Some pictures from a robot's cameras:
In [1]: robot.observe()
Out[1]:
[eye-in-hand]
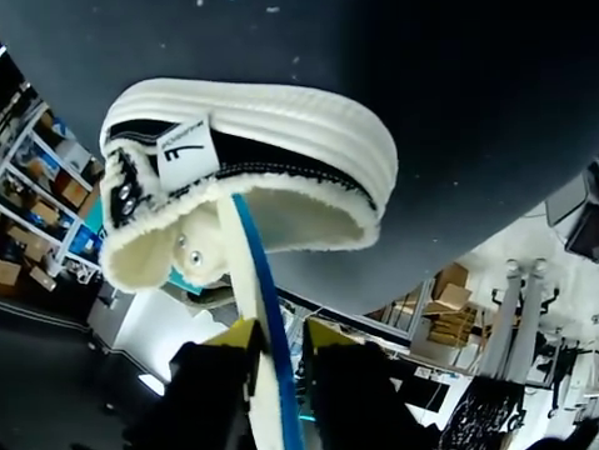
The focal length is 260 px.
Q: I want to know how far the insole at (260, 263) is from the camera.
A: 0.113 meters
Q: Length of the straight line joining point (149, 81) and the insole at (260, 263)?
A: 0.157 meters
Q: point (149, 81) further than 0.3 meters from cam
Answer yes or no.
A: no
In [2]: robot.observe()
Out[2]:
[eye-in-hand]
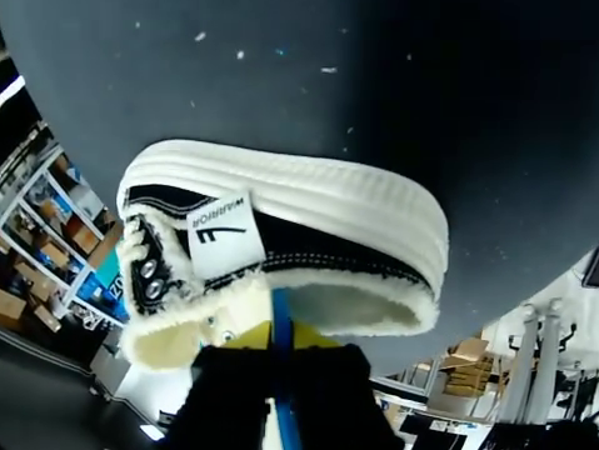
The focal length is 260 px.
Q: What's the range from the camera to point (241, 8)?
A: 0.072 meters
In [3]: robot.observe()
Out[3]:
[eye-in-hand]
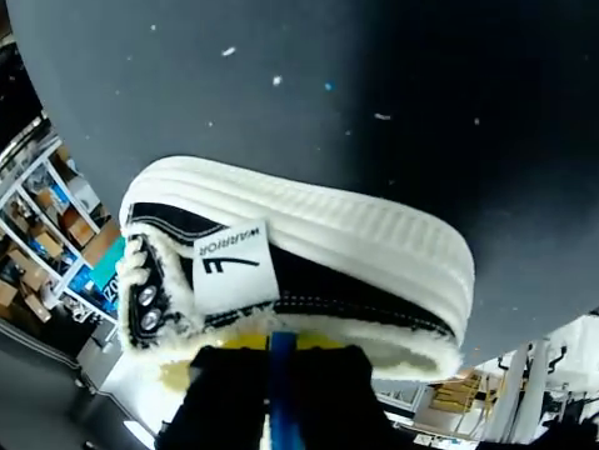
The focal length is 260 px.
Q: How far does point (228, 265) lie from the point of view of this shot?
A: 0.105 meters
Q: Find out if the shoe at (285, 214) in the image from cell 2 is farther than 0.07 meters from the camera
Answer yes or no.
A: yes
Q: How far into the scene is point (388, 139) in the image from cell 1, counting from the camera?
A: 0.118 meters
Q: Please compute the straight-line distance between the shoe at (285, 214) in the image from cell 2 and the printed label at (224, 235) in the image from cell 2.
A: 0.028 meters
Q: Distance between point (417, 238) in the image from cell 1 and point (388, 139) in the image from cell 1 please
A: 0.107 meters
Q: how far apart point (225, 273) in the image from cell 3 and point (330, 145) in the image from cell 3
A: 0.065 meters
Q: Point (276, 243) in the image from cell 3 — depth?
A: 0.105 meters
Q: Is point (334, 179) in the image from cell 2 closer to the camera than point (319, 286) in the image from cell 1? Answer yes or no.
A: yes
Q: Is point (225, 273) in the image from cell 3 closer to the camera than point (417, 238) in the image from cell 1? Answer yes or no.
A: yes
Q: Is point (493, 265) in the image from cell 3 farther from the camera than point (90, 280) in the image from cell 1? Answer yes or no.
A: no
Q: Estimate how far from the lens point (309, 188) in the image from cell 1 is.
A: 0.105 meters
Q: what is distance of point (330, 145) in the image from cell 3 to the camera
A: 0.092 meters
